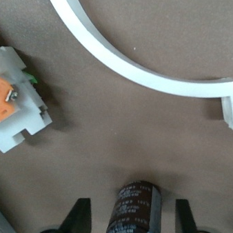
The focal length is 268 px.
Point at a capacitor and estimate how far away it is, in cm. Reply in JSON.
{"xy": [133, 223], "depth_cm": 13.3}
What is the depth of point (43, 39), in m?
0.150
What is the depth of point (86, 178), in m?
0.174
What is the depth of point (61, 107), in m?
0.161
